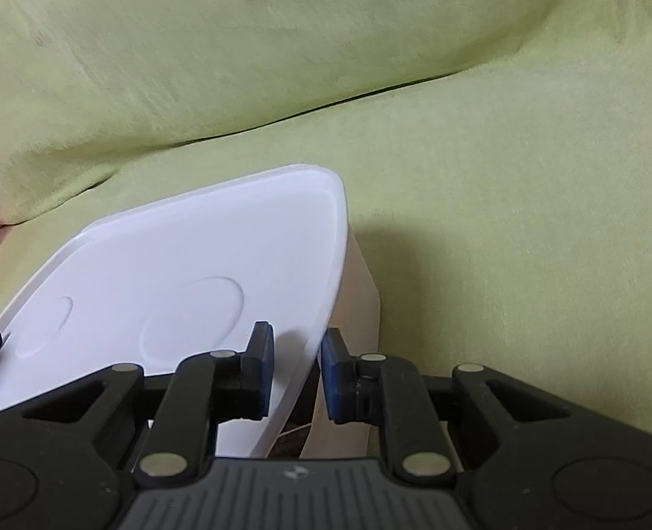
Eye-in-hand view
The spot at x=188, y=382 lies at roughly 8.3 centimeters from the camera.
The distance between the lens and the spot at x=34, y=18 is 52.9 centimeters.
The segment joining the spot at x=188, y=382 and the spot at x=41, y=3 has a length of 71.8 centimeters.
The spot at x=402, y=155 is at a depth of 44.8 centimeters.
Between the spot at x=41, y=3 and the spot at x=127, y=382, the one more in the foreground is the spot at x=127, y=382.
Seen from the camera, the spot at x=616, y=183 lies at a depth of 31.4 centimeters.
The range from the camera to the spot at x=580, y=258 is 29.7 centimeters.
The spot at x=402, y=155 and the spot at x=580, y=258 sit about 21.7 centimeters from each other.
